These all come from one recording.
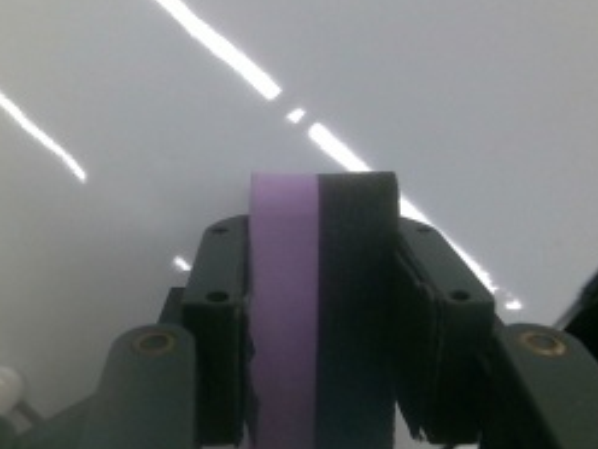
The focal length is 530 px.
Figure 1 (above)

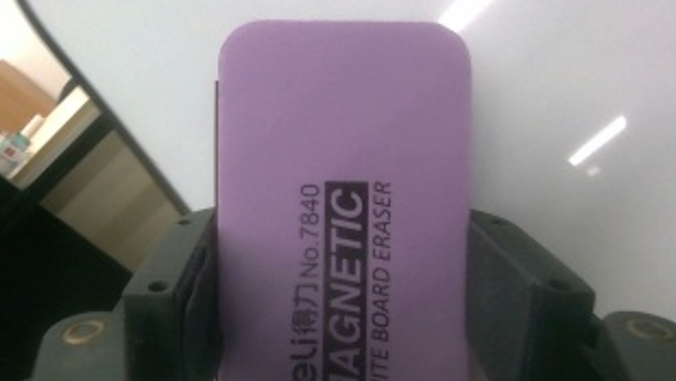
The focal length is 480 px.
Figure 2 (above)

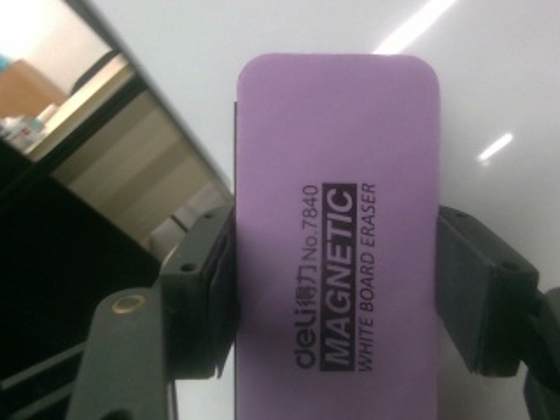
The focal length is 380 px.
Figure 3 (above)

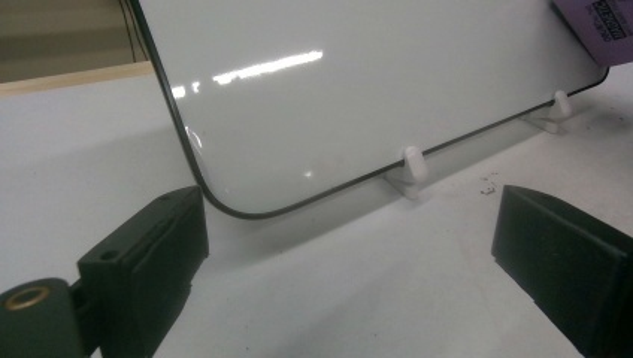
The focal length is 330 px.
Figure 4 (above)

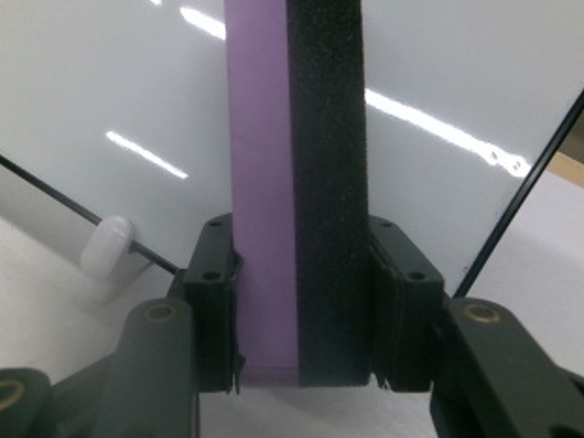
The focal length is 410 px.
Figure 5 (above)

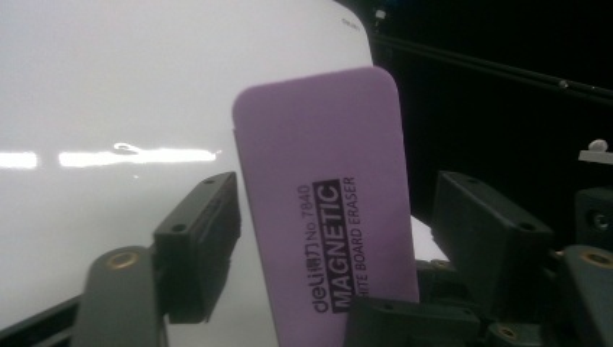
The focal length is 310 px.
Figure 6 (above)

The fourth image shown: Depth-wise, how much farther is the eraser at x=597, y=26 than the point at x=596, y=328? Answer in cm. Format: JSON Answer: {"estimate_cm": 20.1}
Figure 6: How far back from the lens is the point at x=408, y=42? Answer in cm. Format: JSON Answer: {"estimate_cm": 153.8}
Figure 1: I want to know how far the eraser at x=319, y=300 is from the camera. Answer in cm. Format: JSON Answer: {"estimate_cm": 8.5}
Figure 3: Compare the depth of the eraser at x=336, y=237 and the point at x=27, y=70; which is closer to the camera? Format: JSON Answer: {"estimate": "eraser at x=336, y=237"}
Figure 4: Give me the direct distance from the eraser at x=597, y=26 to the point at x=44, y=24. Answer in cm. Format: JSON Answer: {"estimate_cm": 146.0}
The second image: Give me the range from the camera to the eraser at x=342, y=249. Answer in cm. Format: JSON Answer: {"estimate_cm": 9.2}
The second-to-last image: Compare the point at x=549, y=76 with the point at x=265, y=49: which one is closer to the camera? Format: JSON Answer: {"estimate": "point at x=265, y=49"}
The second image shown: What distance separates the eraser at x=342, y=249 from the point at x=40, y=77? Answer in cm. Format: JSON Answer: {"estimate_cm": 512.6}
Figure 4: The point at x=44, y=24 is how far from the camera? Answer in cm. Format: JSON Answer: {"estimate_cm": 108.0}
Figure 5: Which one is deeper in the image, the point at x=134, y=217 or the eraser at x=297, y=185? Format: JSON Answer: {"estimate": "point at x=134, y=217"}
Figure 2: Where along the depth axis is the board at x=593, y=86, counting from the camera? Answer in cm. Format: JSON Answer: {"estimate_cm": 11.6}
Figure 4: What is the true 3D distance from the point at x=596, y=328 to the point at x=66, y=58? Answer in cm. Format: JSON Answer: {"estimate_cm": 149.1}
